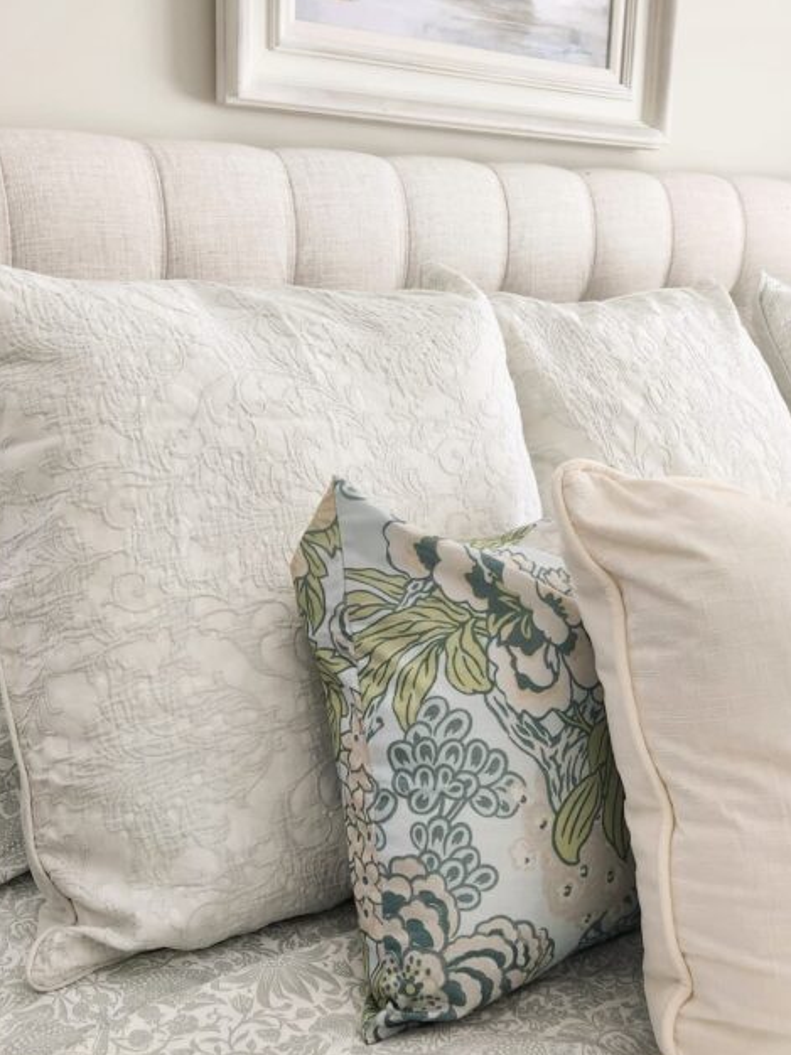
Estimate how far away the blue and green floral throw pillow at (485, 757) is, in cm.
72.1
